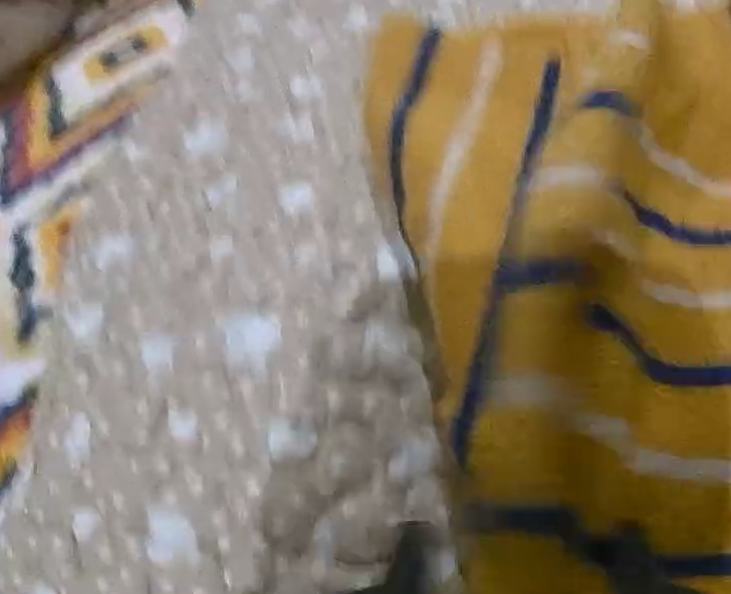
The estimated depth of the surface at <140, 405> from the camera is 158mm.
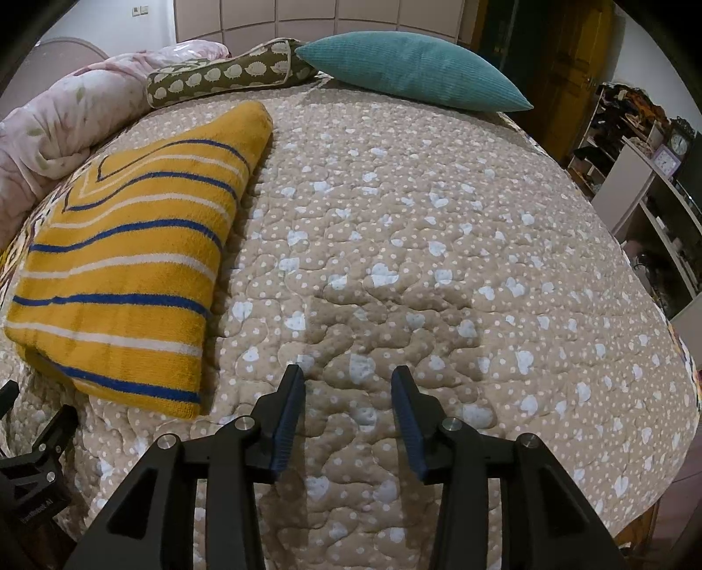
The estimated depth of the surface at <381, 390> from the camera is 123mm.
